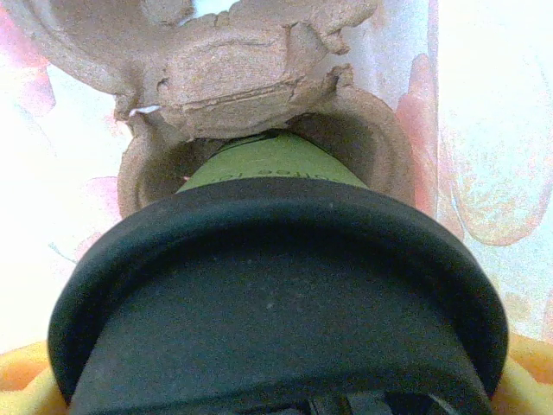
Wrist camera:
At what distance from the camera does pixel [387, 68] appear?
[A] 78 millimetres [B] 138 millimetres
[B]
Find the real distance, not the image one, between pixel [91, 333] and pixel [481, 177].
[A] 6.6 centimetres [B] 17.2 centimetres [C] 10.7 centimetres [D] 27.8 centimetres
[B]
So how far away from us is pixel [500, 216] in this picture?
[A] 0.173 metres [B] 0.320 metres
[A]
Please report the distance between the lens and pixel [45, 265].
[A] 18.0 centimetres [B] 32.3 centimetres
[A]
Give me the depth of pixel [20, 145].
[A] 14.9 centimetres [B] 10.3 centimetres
[A]
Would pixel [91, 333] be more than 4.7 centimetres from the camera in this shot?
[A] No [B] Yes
[B]
